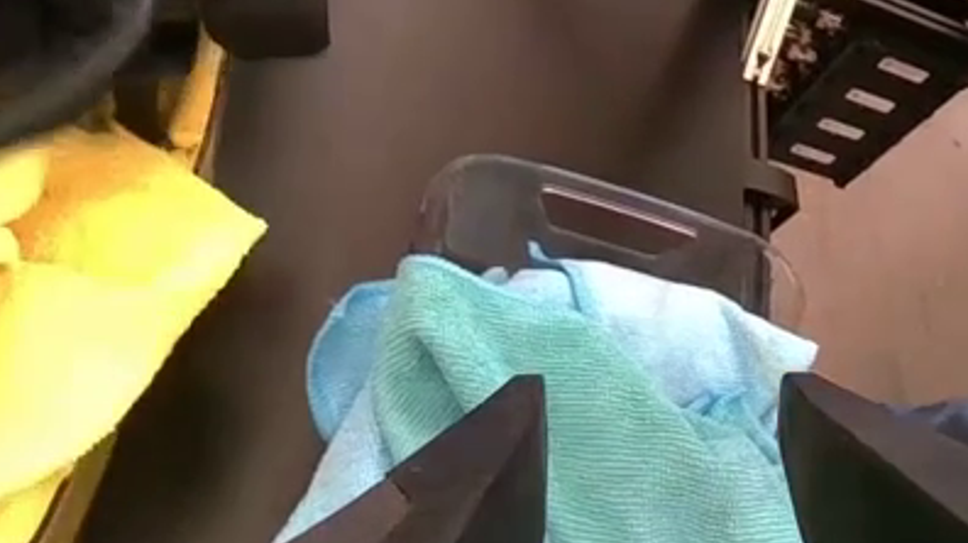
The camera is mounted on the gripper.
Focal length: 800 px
Tell me the sideways distance I'd have to cover to line up with the yellow cloth at pixel column 8, row 280. Measure in inches.
left by 6.4
Looking down the gripper's axis, how far ahead of the tips is the yellow cloth at pixel column 8, row 280? Measure in inches. Number only.
3.8
